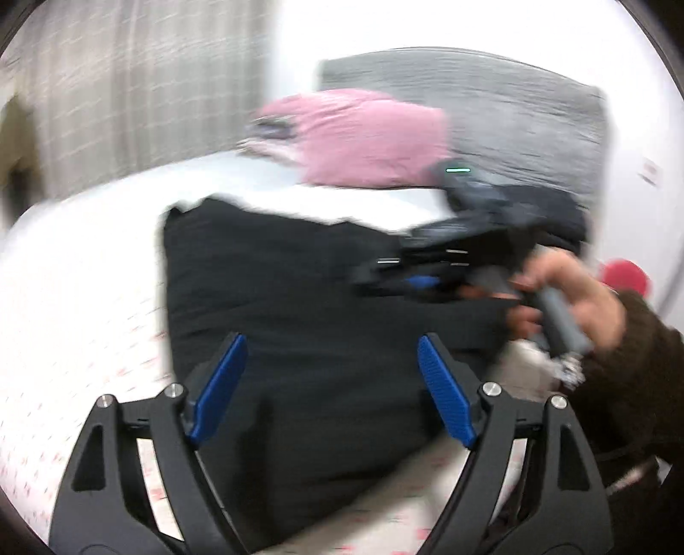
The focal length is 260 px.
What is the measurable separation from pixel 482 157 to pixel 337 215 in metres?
0.804

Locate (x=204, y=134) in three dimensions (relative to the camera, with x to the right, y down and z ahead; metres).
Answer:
(-1.093, -1.196, 1.845)

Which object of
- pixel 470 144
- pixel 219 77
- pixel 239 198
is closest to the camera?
pixel 239 198

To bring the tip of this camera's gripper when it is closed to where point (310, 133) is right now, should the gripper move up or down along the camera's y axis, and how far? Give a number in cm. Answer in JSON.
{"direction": "up", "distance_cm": 50.7}

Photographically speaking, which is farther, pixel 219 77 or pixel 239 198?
pixel 219 77

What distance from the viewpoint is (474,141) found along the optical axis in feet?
3.089

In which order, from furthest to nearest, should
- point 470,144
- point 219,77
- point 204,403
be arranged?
point 219,77 → point 470,144 → point 204,403

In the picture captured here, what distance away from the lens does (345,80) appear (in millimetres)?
1385

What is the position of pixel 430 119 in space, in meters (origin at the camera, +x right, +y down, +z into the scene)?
(0.369, -0.577, 0.818)

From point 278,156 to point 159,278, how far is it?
0.934 metres

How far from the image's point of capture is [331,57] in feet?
4.805

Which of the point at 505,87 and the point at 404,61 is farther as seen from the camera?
the point at 404,61

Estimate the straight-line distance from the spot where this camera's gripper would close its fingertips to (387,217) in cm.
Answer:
56.0

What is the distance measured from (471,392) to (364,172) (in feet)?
2.527

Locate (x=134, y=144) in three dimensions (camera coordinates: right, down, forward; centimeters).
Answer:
(-151.3, -99.4, 141.6)

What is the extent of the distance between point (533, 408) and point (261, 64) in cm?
274.7

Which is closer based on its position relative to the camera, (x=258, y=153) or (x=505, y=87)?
(x=505, y=87)

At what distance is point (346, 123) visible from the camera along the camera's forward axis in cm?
74.6

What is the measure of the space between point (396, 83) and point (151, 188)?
1309 mm

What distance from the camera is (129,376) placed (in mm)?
218

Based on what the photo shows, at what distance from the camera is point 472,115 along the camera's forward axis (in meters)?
0.903

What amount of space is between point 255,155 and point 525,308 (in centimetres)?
140.6

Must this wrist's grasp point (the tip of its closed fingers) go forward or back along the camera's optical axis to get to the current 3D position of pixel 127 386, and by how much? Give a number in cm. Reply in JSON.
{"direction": "forward", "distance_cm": 7.6}

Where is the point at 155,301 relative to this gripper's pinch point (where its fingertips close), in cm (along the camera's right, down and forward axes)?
(-26.2, 0.6, 19.6)

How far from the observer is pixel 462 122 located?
947mm

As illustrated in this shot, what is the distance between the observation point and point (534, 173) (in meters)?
0.798

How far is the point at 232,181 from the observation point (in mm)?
859
